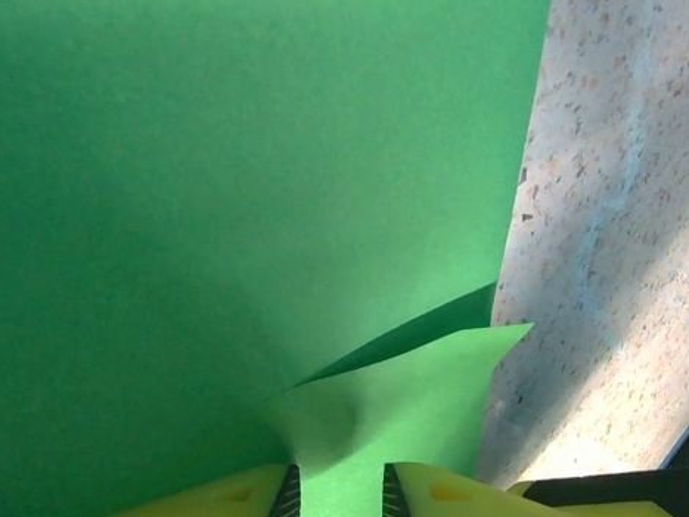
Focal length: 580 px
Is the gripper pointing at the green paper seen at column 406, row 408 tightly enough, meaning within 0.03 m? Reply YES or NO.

YES.

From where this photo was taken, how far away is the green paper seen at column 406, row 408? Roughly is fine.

0.11 m, roughly.

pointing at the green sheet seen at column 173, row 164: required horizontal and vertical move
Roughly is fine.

Move the gripper 0.02 m to the left and 0.06 m up.

